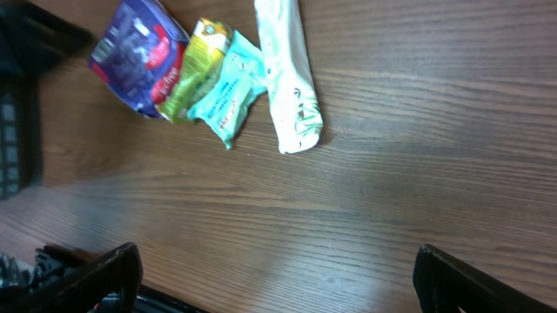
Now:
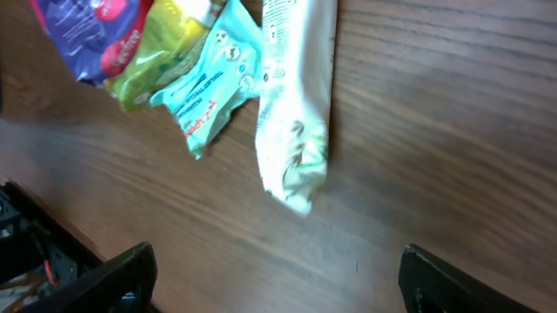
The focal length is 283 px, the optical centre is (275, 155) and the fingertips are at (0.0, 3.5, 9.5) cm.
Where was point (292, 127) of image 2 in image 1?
[293, 92]
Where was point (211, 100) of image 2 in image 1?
[234, 100]
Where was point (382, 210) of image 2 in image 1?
[366, 142]
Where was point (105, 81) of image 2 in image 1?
[156, 106]
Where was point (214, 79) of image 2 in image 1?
[233, 85]
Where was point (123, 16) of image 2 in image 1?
[165, 61]
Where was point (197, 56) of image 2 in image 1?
[218, 76]
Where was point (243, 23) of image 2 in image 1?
[246, 47]
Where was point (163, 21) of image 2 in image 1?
[195, 55]
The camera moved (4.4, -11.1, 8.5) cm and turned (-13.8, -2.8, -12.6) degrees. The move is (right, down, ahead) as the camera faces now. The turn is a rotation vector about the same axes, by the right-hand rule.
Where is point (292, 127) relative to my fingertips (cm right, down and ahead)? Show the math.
Same point in image 1: (293, 92)
Lens distortion: small
With the camera's turn undone = (293, 92) rotated by (13.8, 2.8, 12.6) degrees = (332, 23)
Parallax in y = 23 − 127 = -104 px
Pixels from centre = 23 − 155 = -132 px
Depth = (focal length × move down − pixels from centre × move ahead) ÷ parallax = (283 × (-11.1) − (-132) × 8.5) ÷ (-104) = (-3141.3 − (-1122)) ÷ (-104) = -2019.3 ÷ (-104) = 19.4 cm
Right of the camera = (x − centre x) × depth ÷ focal length = (292 − 275) × 19.4 ÷ 283 = 1.2 cm
Down from the camera = (y − centre y) × depth ÷ focal length = (127 − 155) × 19.4 ÷ 283 = -1.9 cm
From the fingertips = (right, down, depth) − fingertips = (1.2, -1.9, 19.4) − (0.0, 3.5, 9.5) = (1.2, -5.4, 9.9) cm
Between the fingers? no
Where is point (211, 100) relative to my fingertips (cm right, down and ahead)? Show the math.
Same point in image 1: (234, 100)
Lens distortion: small
With the camera's turn undone = (234, 100) rotated by (13.8, 2.8, 12.6) degrees = (267, 18)
Parallax in y = 18 − 100 = -82 px
Pixels from centre = 18 − 155 = -137 px
Depth = (focal length × move down − pixels from centre × move ahead) ÷ parallax = (283 × (-11.1) − (-137) × 8.5) ÷ (-82) = (-3141.3 − (-1164.5)) ÷ (-82) = -1976.8 ÷ (-82) = 24.1 cm
Right of the camera = (x − centre x) × depth ÷ focal length = (211 − 275) × 24.1 ÷ 283 = -5.5 cm
Down from the camera = (y − centre y) × depth ÷ focal length = (100 − 155) × 24.1 ÷ 283 = -4.7 cm
From the fingertips = (right, down, depth) − fingertips = (-5.5, -4.7, 24.1) − (0.0, 3.5, 9.5) = (-5.5, -8.2, 14.6) cm
Between the fingers? no
